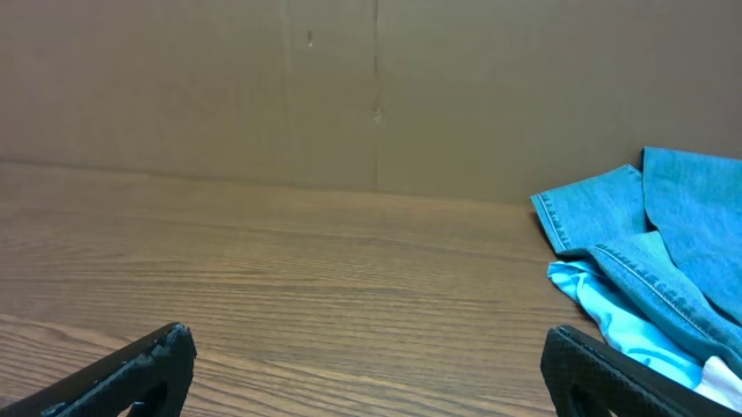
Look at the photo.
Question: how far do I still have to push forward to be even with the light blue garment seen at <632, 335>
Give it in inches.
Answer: 7.2 inches

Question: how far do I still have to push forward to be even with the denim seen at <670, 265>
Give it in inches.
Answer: 9.4 inches

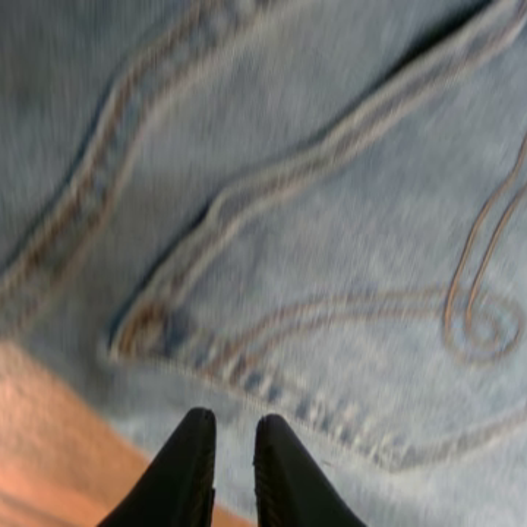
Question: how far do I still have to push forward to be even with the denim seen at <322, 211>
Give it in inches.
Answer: 3.1 inches

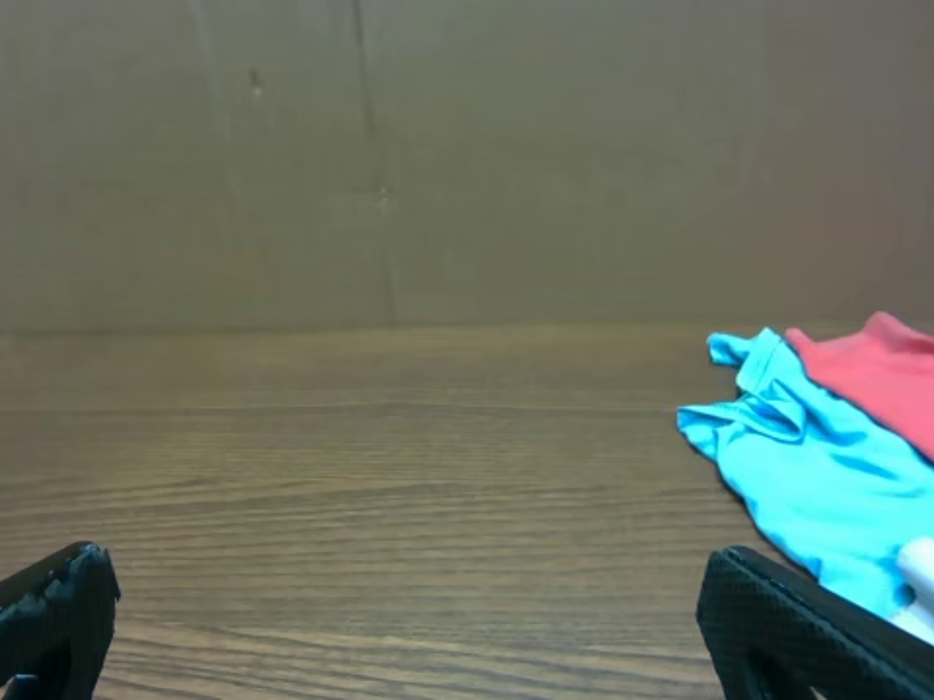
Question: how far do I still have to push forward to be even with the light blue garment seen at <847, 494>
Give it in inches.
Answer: 8.6 inches

